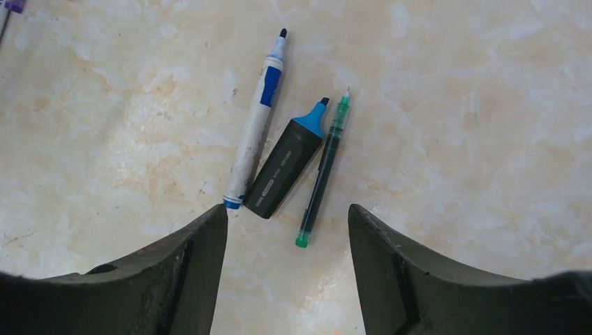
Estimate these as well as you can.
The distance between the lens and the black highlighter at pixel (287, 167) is 21.9 centimeters.
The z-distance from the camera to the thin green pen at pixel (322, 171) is 22.2 centimeters.
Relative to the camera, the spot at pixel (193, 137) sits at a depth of 24.1 centimeters.
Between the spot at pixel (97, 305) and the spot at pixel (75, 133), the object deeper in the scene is the spot at pixel (75, 133).
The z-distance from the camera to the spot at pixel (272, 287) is 23.7 centimeters.
